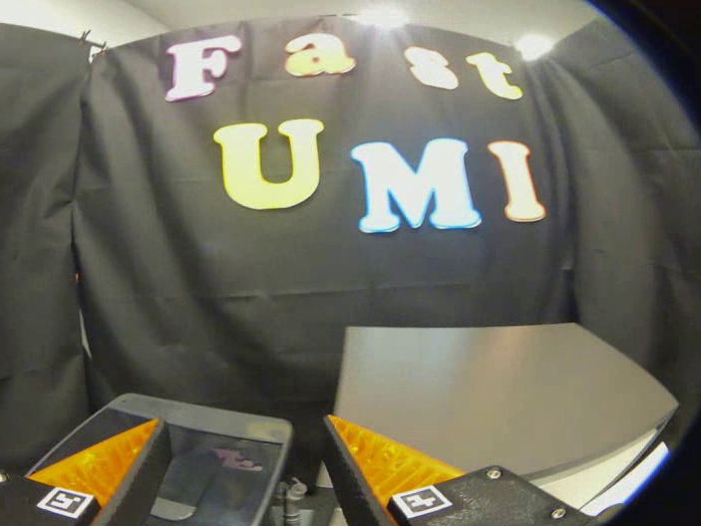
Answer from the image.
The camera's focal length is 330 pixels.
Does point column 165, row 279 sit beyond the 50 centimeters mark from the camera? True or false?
true
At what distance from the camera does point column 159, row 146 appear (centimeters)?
84 centimeters
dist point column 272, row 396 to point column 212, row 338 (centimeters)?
27 centimeters
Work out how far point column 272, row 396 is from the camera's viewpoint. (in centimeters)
88 centimeters
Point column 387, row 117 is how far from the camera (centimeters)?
94 centimeters
